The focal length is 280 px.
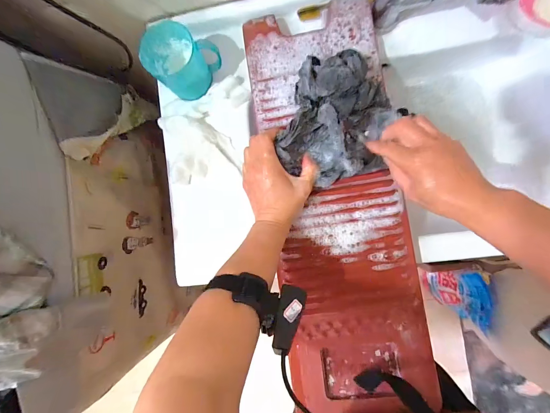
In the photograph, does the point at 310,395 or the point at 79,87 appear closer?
the point at 310,395

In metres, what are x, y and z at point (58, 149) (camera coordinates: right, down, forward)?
(-0.317, -0.083, 0.404)

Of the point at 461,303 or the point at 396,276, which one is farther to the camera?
the point at 461,303

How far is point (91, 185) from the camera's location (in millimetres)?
442

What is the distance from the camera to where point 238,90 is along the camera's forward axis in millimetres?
481

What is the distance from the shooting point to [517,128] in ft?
1.578

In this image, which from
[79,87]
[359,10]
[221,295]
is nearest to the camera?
[221,295]

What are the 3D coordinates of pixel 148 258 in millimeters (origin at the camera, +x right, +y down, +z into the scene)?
(-260, 106, 568)

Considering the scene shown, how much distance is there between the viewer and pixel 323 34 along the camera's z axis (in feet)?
1.411

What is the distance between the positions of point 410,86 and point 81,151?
58.8 cm

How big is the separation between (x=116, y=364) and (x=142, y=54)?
1.631 ft

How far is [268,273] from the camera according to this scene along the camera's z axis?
13.23 inches

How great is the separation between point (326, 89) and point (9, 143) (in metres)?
0.411

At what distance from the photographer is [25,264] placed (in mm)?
303

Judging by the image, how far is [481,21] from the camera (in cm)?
44.3

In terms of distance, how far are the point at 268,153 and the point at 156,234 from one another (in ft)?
1.165

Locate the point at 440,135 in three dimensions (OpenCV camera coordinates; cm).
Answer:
(19.4, -8.3, 32.4)

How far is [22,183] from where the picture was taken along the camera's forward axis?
346 mm

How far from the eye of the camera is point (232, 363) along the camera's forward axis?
9.53 inches

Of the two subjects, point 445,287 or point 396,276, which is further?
point 445,287

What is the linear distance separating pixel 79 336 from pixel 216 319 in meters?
0.280

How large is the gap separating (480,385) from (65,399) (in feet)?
4.747

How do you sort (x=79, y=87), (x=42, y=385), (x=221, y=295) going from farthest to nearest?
(x=79, y=87) > (x=42, y=385) > (x=221, y=295)
